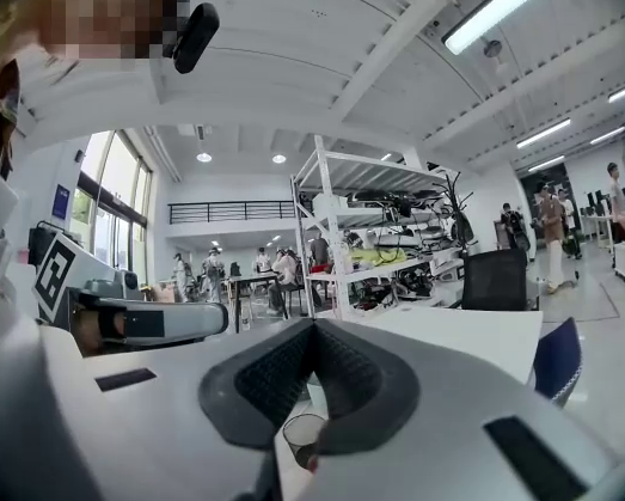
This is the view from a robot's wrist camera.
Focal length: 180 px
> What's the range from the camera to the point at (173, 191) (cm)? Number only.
576
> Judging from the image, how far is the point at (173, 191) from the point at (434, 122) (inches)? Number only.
323
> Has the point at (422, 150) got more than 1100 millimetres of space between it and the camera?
Yes.
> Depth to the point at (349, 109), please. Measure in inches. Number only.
64
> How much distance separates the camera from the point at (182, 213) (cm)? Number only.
594
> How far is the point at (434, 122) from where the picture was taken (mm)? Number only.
2090
